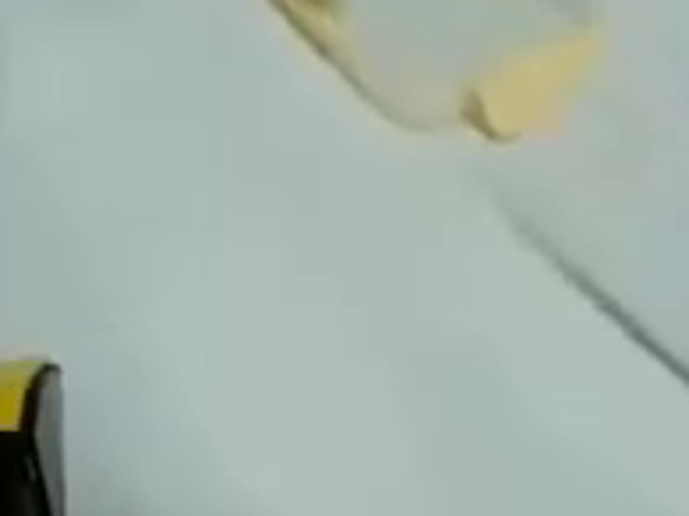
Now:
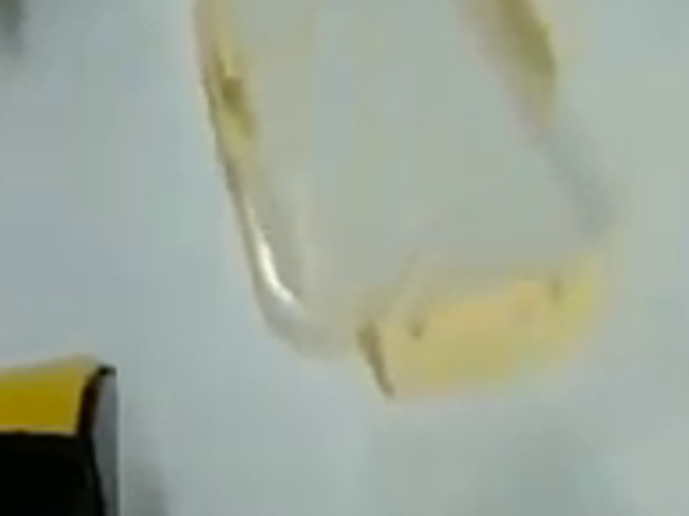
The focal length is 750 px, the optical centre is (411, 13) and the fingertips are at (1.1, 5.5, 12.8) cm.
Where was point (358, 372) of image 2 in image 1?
[467, 134]
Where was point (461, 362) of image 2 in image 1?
[539, 105]
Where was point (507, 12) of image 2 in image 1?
out of view
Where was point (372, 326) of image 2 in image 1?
[475, 99]
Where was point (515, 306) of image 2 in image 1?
[557, 68]
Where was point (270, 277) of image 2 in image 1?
[379, 98]
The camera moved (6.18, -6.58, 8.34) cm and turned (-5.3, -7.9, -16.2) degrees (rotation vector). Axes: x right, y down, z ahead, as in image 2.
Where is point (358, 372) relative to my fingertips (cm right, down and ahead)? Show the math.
In image 1: (467, 134)
Lens distortion: too large to triangulate
Estimated depth ≈ 17.9 cm
Right of the camera ≈ -1.4 cm
Down from the camera ≈ 9.4 cm
Offset = (right, down, depth) − fingertips = (-1.4, 9.4, 17.9) − (1.1, 5.5, 12.8) = (-2.5, 3.9, 5.1) cm
Would closing now pinch that exact spot? no
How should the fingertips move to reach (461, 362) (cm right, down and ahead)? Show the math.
In image 1: (539, 105)
Lens distortion: too large to triangulate
Estimated depth ≈ 18.3 cm
Right of the camera ≈ 1.3 cm
Down from the camera ≈ 9.2 cm
Offset = (right, down, depth) − fingertips = (1.3, 9.2, 18.3) − (1.1, 5.5, 12.8) = (0.2, 3.7, 5.5) cm
Would closing now pinch that exact spot? no
